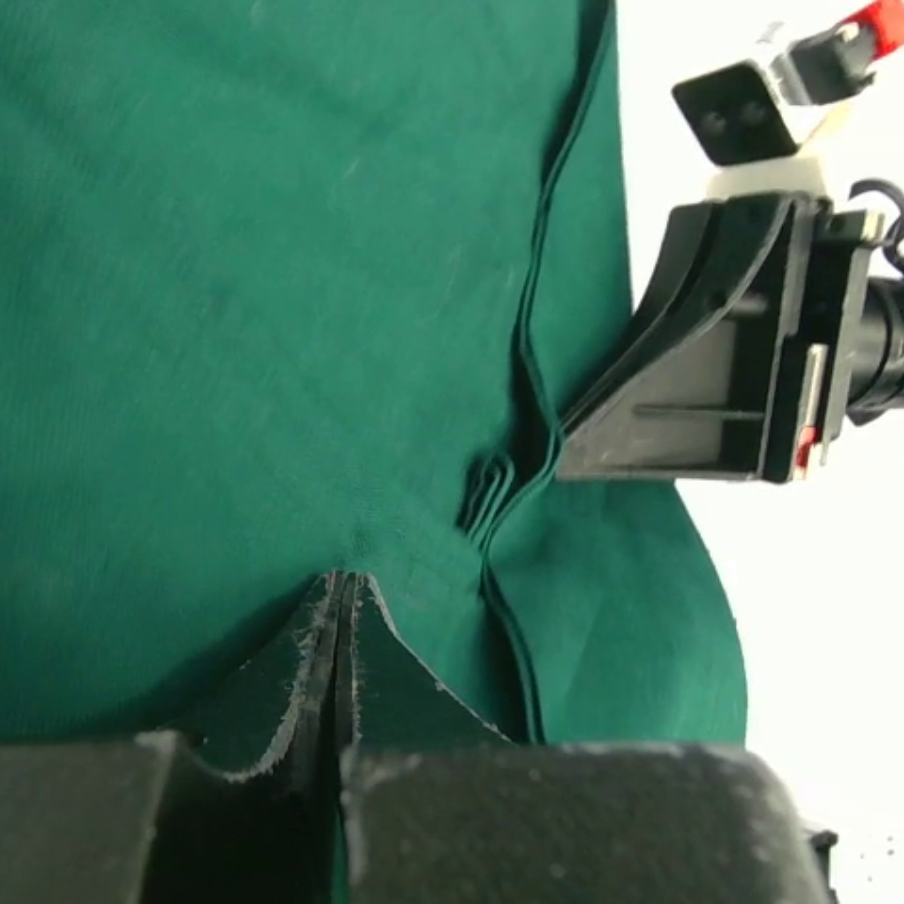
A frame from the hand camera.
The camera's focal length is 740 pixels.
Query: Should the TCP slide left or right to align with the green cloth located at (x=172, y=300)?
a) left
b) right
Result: a
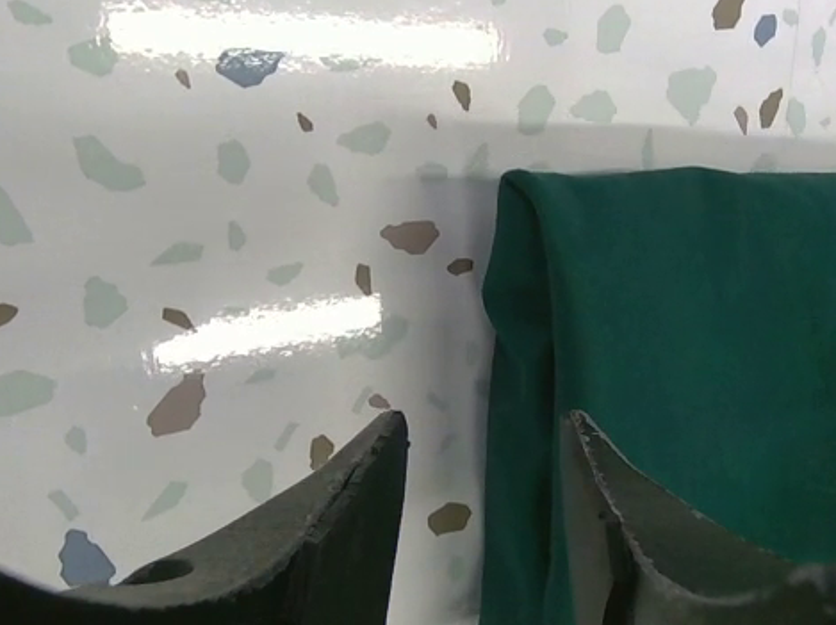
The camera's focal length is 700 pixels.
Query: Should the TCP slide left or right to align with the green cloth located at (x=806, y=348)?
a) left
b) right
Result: b
